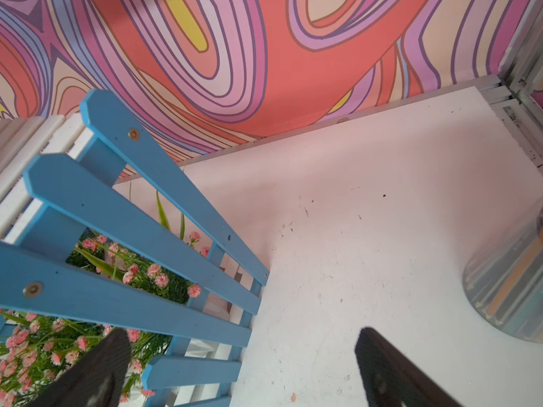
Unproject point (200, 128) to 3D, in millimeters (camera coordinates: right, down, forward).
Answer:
(-154, -149, 496)

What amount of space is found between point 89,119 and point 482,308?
0.358 meters

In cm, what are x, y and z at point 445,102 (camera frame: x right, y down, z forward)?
(27.1, -14.8, 41.4)

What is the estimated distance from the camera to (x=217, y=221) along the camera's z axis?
212mm

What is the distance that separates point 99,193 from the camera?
11.3 cm

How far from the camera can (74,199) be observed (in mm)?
103

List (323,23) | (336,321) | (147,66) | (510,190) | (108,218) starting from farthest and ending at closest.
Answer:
(147,66)
(323,23)
(510,190)
(336,321)
(108,218)

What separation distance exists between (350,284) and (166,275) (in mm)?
226

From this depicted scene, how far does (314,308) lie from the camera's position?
31.3 cm

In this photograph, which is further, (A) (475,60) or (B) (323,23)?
(A) (475,60)

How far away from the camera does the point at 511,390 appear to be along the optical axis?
24.2 cm

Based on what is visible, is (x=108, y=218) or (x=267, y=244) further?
(x=267, y=244)

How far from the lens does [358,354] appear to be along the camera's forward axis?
0.100 m

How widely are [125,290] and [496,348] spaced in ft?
1.106

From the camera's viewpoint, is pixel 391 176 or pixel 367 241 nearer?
pixel 367 241

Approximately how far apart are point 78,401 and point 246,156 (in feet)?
1.460

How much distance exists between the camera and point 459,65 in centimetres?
42.3

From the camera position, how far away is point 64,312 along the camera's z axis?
105 mm

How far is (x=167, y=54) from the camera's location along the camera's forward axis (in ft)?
1.258

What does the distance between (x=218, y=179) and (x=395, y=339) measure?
364 millimetres

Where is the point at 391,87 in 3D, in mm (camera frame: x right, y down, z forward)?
(206, -189, 445)

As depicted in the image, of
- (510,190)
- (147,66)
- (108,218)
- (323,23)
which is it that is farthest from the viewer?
(147,66)

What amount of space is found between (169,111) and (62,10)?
0.653ft
